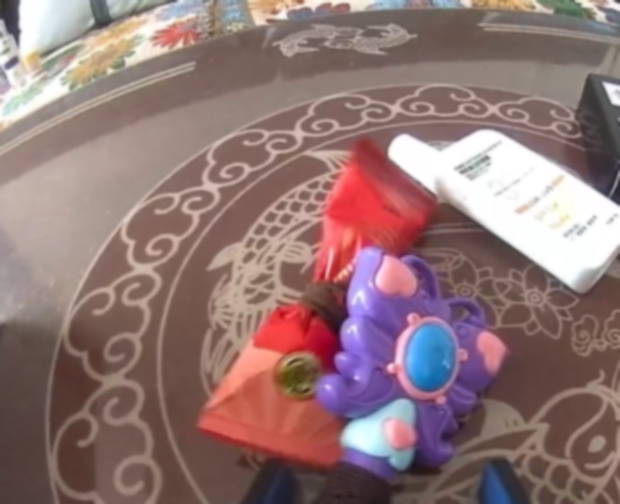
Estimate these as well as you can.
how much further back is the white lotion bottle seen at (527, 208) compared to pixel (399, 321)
4.7 centimeters
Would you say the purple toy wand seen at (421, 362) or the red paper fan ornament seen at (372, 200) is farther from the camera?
the red paper fan ornament
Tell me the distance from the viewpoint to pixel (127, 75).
37.4 centimeters
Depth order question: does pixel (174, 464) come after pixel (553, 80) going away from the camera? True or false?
false
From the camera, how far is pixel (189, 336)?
15.8 centimeters
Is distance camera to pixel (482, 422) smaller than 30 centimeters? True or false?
true
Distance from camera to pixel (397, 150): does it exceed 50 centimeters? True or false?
false
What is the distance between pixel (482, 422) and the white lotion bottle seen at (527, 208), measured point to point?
8.8 centimeters
